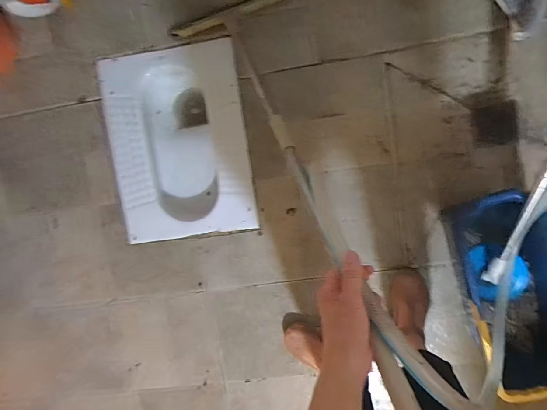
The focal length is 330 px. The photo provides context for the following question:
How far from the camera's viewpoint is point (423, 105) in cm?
82.4

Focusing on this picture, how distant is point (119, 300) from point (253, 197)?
0.53 m

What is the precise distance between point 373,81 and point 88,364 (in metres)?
1.16

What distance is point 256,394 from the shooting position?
1.03 m

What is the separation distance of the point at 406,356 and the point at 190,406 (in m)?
0.89

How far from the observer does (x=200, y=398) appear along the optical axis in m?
1.02

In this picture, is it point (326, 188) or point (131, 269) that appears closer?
point (326, 188)

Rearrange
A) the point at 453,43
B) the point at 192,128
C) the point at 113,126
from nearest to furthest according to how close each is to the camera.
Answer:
the point at 453,43
the point at 113,126
the point at 192,128

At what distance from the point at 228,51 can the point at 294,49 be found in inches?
6.73

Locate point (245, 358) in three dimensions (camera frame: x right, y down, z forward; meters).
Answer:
(-0.079, 0.459, 0.994)

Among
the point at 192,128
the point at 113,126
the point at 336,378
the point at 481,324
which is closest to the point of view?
the point at 336,378

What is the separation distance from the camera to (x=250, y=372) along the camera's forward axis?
100.3 centimetres

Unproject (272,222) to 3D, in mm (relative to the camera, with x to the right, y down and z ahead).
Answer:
(0, 50, 940)

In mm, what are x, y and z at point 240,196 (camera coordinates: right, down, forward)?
(-91, -25, 955)

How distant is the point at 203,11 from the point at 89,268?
0.79 m

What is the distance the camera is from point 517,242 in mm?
669

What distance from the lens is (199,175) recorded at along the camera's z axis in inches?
43.07

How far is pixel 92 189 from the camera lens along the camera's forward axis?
1.04 metres

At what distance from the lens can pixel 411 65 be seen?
816 mm

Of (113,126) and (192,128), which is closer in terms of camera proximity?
(113,126)

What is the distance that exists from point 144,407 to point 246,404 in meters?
0.31

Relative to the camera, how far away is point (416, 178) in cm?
85.1

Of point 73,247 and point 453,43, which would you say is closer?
point 453,43
